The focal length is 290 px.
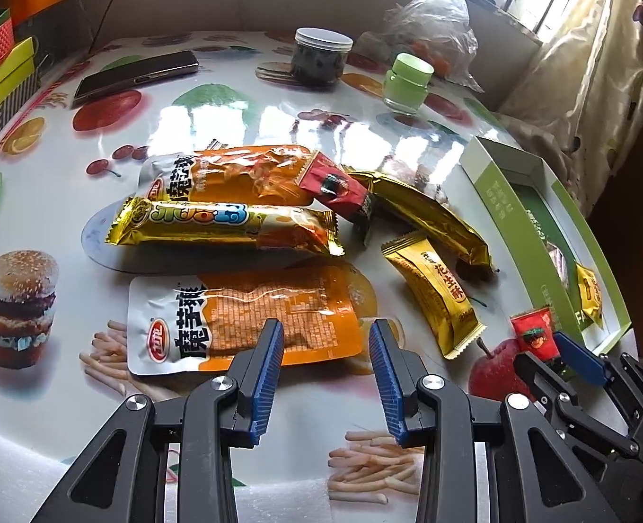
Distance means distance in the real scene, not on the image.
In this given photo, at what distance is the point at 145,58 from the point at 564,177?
89.9cm

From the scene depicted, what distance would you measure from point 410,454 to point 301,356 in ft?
0.262

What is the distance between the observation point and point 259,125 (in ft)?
0.765

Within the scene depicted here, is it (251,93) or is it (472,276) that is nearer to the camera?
(472,276)

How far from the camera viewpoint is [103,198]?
160 millimetres

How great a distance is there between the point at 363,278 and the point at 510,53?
786mm

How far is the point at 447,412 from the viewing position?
0.210 feet

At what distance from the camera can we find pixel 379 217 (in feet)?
0.665

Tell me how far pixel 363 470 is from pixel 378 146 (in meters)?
0.254

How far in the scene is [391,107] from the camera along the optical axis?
0.310 metres

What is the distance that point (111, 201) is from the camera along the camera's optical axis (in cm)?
16.1

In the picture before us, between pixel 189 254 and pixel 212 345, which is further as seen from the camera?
pixel 189 254

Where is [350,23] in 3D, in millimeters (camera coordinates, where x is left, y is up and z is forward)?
(-57, 472, 435)

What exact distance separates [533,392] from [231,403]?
6.50 inches

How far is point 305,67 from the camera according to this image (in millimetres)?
290

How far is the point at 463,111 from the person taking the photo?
377 mm

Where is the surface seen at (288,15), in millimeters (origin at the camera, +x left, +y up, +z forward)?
(65, 469, 409)

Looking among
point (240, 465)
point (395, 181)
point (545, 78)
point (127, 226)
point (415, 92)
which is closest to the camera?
point (240, 465)

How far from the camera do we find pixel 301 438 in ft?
0.395

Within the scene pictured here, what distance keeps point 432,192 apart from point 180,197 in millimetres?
198

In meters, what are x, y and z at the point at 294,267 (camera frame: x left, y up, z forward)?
(0.015, -0.004, 0.163)

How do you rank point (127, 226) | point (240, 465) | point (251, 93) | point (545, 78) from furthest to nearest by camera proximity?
1. point (545, 78)
2. point (251, 93)
3. point (127, 226)
4. point (240, 465)

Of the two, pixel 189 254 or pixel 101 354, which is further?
pixel 189 254
